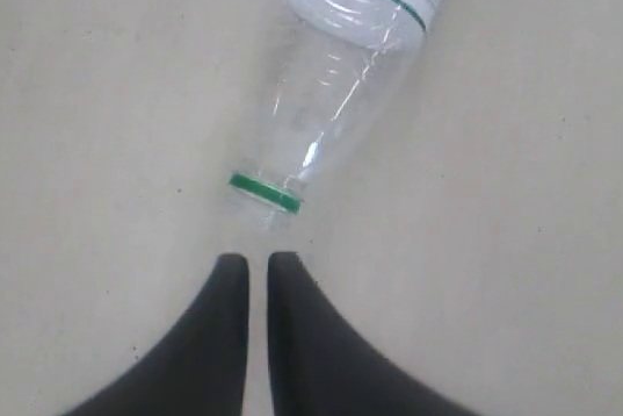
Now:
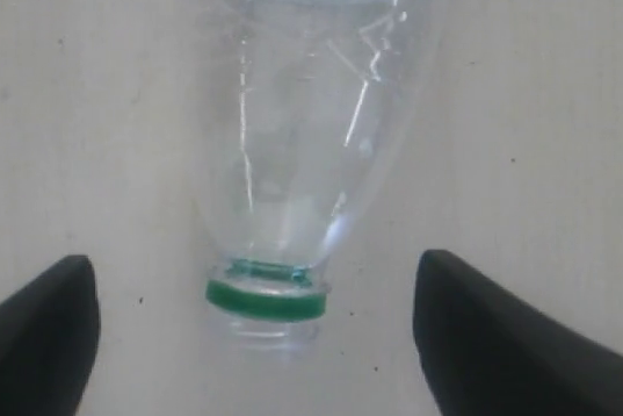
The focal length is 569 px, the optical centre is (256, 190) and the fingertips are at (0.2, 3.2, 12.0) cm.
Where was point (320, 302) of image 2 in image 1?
[296, 204]
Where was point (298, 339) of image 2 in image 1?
[277, 220]
